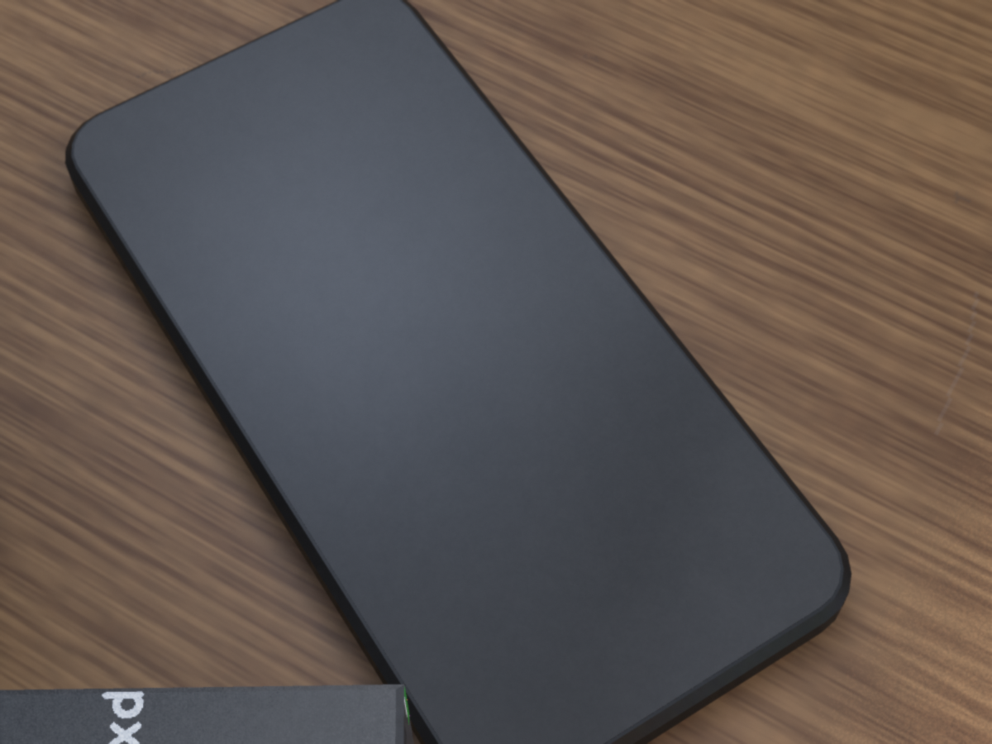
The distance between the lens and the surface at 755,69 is 333 mm.
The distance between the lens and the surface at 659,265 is 311 mm.
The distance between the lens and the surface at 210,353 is 293 mm.
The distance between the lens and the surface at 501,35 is 338 mm.
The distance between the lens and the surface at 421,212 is 307 mm.
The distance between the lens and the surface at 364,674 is 274 mm.
